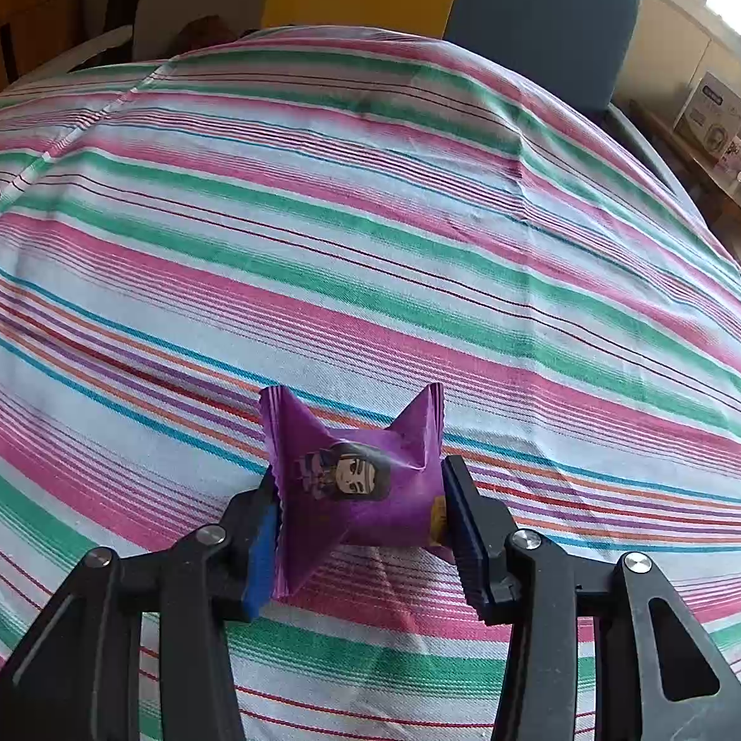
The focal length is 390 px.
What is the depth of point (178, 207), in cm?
17.3
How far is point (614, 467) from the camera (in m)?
0.143
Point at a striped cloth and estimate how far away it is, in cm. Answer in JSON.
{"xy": [354, 219], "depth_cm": 18.9}
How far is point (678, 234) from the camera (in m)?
0.278
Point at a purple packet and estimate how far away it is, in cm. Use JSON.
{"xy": [371, 488], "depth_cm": 9.1}
